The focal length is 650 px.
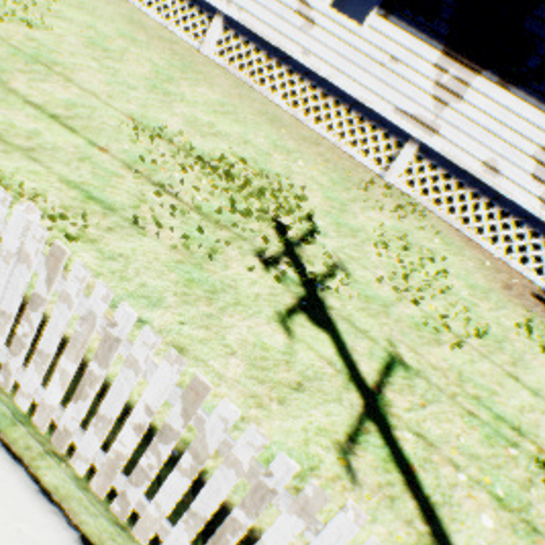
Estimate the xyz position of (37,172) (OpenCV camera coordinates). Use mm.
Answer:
(-2591, -1101, 6847)

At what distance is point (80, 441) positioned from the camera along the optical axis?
3949mm

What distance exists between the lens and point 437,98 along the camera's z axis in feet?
41.2

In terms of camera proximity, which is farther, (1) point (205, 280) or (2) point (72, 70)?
(2) point (72, 70)

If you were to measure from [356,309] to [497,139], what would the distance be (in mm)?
5746

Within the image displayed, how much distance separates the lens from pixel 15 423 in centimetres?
399

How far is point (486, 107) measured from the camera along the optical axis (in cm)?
1224

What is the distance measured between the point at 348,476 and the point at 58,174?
436 cm

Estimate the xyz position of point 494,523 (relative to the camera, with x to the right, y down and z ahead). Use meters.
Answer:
(1.89, 2.20, 6.13)

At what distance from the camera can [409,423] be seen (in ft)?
22.0

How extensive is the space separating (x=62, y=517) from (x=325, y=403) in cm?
307

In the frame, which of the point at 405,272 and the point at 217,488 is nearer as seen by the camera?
the point at 217,488

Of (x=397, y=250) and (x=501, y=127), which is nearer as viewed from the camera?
(x=397, y=250)

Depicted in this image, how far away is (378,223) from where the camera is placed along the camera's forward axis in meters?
11.1

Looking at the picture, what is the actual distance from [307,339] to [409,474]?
1660 millimetres

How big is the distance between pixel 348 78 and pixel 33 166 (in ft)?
26.0

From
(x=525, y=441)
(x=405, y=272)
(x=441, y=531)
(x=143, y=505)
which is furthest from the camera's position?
(x=405, y=272)

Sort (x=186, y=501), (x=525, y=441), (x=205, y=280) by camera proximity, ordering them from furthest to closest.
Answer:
(x=525, y=441), (x=205, y=280), (x=186, y=501)

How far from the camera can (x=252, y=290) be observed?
23.6 ft

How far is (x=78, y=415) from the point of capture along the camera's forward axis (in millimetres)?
3910

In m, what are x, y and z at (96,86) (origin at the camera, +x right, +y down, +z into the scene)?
(-2.74, -2.87, 9.79)

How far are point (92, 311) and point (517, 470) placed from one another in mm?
5145

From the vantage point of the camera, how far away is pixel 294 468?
10.7ft
